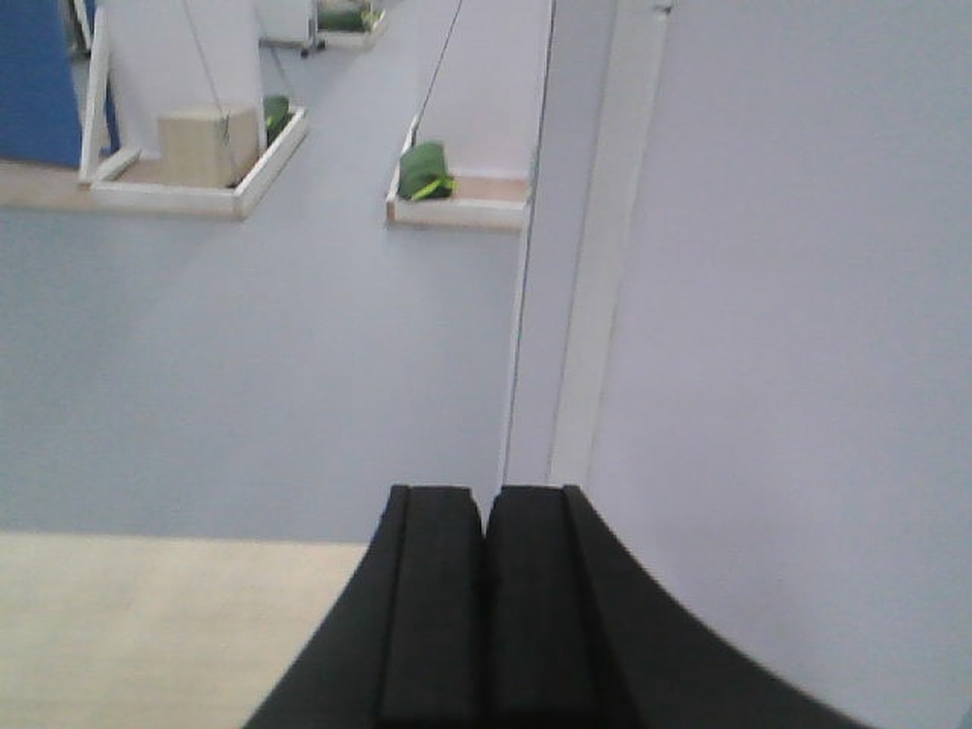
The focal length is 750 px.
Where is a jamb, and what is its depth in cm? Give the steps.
Pixel: (585, 243)
Opposite edges: (583, 238), (625, 245)
Size in the image = √((625 − 583)² + (245 − 238)²) = 43 px
Physical size ≈ 2.8 cm
Depth = focal length × physical size / size in the image = 750 × 2.8 / 43 = 48.8 cm
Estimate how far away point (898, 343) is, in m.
0.48
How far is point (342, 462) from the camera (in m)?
1.64
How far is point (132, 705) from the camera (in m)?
1.13
